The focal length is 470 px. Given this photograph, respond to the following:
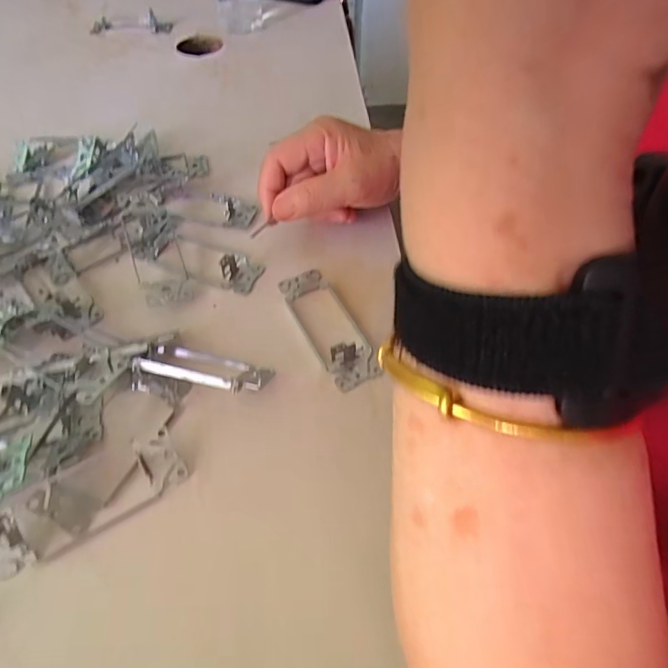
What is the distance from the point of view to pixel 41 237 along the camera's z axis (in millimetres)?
386

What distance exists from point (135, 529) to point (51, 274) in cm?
21.7

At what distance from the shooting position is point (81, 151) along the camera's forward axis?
1.335 feet

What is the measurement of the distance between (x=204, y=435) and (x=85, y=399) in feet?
0.23

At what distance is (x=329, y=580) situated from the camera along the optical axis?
0.821 feet

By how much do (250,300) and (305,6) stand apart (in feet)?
1.67

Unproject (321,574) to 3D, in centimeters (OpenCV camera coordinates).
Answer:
(-0.7, 12.7, 25.2)

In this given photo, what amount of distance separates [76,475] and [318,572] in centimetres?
14.7

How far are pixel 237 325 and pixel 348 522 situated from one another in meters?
0.15

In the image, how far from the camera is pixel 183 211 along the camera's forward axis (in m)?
0.41

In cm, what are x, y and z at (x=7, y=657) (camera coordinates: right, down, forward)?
(-15.7, 15.5, 22.8)

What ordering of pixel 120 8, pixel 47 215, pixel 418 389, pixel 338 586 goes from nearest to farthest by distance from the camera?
pixel 418 389
pixel 338 586
pixel 47 215
pixel 120 8

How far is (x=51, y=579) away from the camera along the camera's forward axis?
24.7 centimetres

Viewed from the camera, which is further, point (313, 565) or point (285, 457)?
point (285, 457)

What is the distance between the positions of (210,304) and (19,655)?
224mm

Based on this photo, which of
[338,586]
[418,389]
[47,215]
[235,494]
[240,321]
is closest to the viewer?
[418,389]

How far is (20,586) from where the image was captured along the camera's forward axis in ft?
0.80

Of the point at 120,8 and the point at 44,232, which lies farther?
the point at 120,8

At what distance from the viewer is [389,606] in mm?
239

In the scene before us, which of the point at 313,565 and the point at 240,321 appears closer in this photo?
the point at 313,565

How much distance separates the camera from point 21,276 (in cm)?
36.7

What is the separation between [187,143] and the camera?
460mm

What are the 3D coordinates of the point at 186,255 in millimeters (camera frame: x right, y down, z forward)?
(-120, -63, 382)
